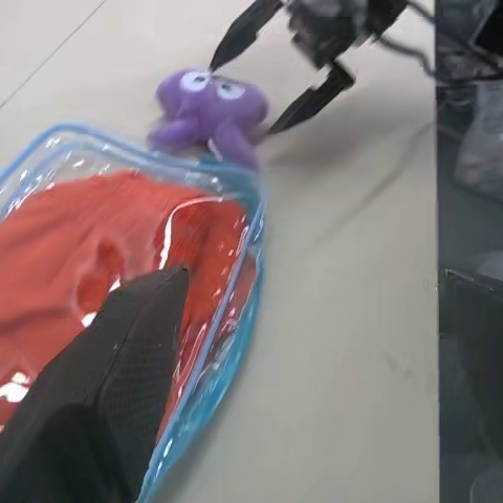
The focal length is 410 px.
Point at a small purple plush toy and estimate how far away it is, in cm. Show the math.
Position in the image: (211, 109)
Endpoints: (161, 106), (258, 125)
Size in pixels = √((258 - 161)² + (125 - 106)²) = 99 px
Physical size ≈ 9.2 cm
Distance from the camera = focal length × physical size / size in pixels = 410 × 9.2 / 99 = 38.1 cm
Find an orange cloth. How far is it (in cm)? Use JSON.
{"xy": [34, 282], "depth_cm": 24.6}
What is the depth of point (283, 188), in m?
0.333
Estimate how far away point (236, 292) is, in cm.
27.1
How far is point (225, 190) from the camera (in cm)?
32.5
